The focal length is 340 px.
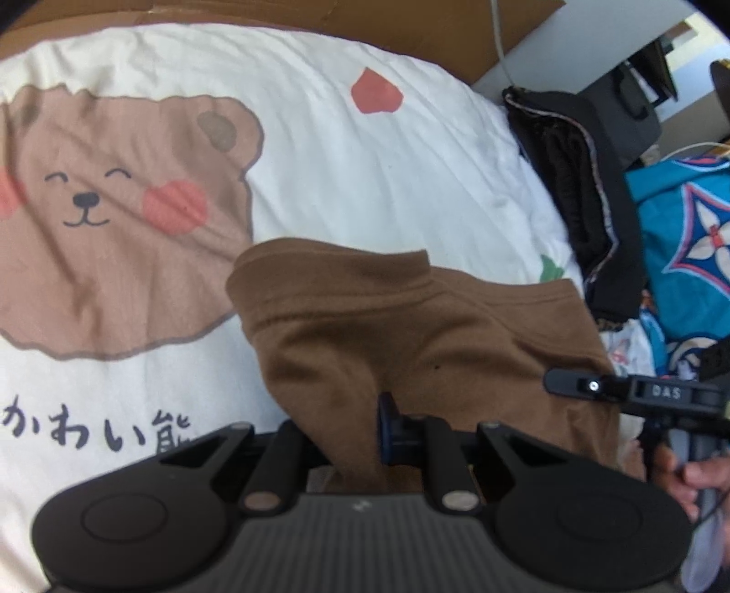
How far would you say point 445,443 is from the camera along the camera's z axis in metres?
0.085

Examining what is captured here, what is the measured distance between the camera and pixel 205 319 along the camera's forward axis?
14.1 centimetres

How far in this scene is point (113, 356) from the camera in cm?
11.7

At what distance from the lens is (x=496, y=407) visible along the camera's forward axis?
177 mm

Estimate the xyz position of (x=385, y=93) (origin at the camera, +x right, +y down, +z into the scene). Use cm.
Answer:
(2.4, -21.2, 25.7)

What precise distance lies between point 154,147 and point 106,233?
0.061 metres

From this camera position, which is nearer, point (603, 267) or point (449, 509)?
point (449, 509)

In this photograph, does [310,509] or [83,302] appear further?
[83,302]

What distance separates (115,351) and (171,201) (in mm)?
80

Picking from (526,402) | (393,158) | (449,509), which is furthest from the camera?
(393,158)

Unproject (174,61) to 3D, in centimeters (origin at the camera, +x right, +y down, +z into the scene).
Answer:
(-13.8, -19.6, 16.6)

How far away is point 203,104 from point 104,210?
99 millimetres

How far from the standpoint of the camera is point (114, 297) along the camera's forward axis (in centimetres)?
12.3

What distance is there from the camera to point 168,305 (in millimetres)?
134

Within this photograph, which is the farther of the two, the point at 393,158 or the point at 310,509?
the point at 393,158

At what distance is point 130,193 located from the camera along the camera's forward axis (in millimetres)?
135

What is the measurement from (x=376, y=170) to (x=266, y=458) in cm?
20.5

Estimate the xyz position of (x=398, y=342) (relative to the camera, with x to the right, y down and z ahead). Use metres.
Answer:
(0.018, 0.008, 0.158)

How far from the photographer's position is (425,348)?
168 millimetres

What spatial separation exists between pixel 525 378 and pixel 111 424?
224 mm

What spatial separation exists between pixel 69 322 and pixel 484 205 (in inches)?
12.08

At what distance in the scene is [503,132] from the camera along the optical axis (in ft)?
1.106

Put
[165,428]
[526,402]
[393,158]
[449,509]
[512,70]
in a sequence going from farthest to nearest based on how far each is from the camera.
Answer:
[512,70] → [393,158] → [526,402] → [165,428] → [449,509]
